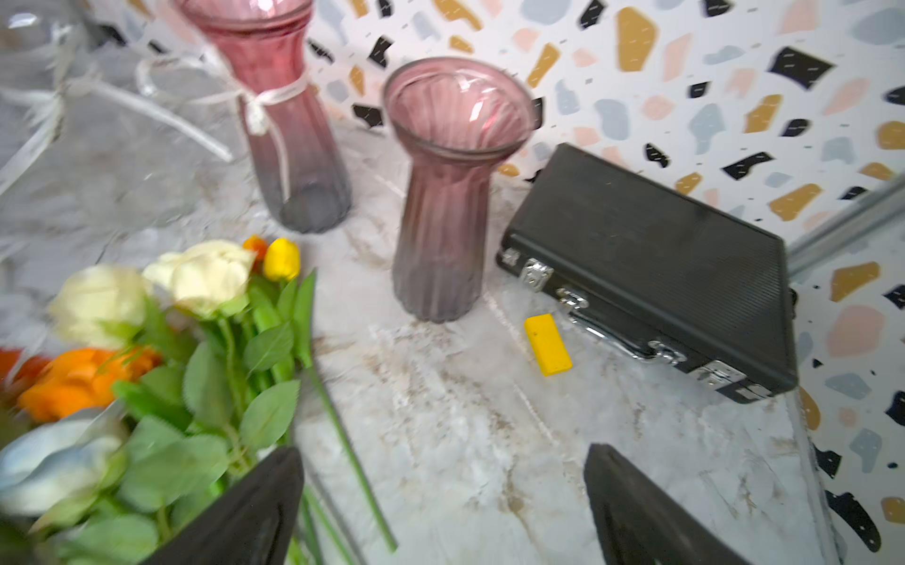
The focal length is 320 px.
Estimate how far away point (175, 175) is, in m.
0.420
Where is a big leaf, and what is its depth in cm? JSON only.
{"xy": [268, 415], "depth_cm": 25.3}
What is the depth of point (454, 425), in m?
0.303
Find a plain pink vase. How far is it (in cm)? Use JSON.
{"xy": [460, 110], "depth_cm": 22.0}
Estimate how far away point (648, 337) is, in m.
0.327
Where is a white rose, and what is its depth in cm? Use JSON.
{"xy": [202, 275], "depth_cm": 26.9}
